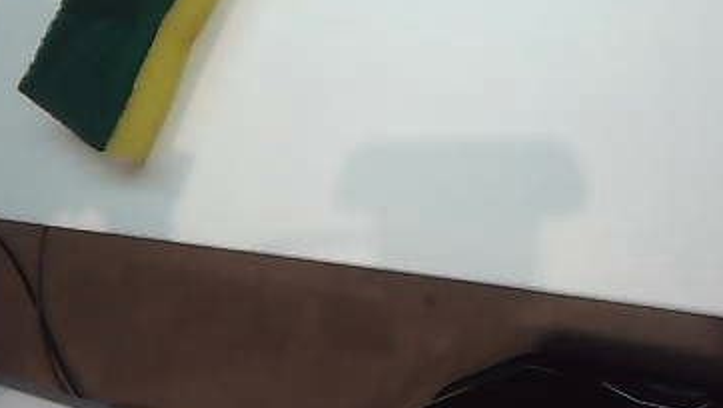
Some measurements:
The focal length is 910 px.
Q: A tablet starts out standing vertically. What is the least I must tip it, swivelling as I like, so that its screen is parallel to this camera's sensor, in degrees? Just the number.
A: 56
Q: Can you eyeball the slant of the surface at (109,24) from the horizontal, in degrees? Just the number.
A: 1
